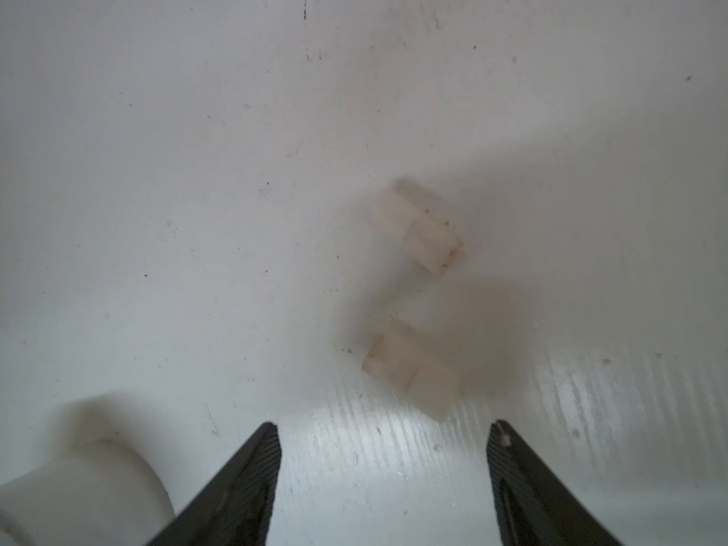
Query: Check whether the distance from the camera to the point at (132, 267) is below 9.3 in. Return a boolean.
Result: true
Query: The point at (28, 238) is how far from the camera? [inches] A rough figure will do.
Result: 8 in
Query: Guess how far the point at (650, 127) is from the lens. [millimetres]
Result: 94 mm
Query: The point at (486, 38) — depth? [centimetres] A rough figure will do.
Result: 11 cm
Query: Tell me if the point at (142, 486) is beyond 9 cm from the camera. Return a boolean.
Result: true
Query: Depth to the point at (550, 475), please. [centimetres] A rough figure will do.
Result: 7 cm
